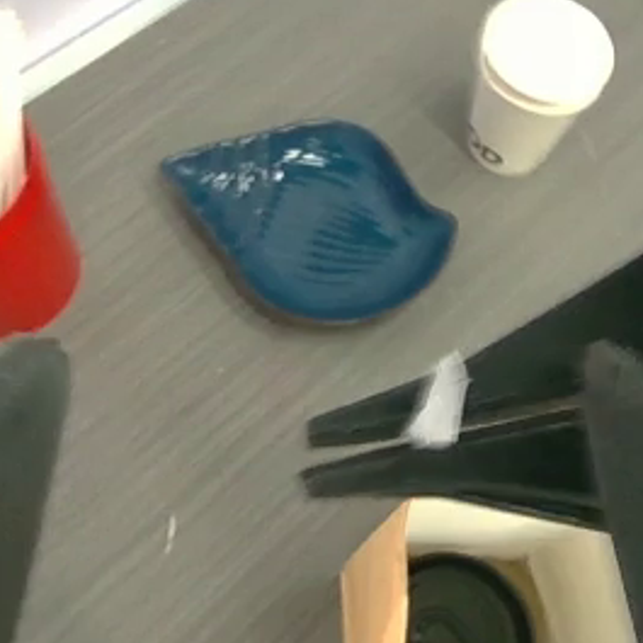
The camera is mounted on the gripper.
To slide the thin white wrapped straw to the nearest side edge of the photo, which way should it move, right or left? Right.
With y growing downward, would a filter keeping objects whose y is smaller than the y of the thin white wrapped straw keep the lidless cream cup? Yes.
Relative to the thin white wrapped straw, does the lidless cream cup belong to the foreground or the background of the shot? The background.
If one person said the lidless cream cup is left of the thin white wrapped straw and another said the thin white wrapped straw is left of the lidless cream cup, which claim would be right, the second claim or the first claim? The second claim.
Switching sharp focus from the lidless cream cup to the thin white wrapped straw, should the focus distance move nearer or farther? Nearer.
